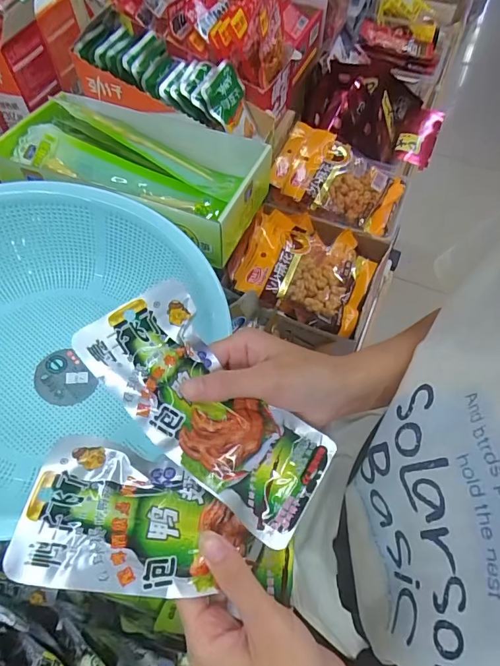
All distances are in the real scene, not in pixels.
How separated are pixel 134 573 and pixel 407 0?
3.924ft

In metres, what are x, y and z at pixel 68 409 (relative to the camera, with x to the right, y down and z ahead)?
(-0.187, 0.078, 0.430)

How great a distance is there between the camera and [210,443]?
28.0cm

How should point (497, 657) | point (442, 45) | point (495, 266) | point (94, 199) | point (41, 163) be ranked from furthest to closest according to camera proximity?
1. point (442, 45)
2. point (41, 163)
3. point (94, 199)
4. point (495, 266)
5. point (497, 657)

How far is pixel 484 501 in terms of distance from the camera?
0.217m

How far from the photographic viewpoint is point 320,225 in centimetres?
59.1

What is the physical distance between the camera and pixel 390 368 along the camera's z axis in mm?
337

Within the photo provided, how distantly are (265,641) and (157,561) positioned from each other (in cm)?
7.4

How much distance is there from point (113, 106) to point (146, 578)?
0.524 m

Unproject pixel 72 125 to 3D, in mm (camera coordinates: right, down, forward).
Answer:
(-213, -249, 501)

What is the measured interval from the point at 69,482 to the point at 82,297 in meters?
0.290

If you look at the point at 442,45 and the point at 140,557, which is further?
the point at 442,45

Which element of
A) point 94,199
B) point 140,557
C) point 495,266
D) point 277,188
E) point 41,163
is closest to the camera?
point 140,557

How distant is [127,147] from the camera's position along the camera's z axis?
48.7 centimetres

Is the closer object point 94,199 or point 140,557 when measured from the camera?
point 140,557

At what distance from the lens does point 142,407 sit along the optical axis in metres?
0.270

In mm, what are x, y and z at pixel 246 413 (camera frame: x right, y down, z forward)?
(-3, 57, 296)

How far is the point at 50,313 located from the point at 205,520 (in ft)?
1.037

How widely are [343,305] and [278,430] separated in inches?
10.59

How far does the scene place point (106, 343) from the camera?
0.905ft

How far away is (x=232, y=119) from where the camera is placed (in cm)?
51.3

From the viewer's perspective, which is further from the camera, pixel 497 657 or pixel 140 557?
pixel 140 557

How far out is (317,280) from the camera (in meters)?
0.537
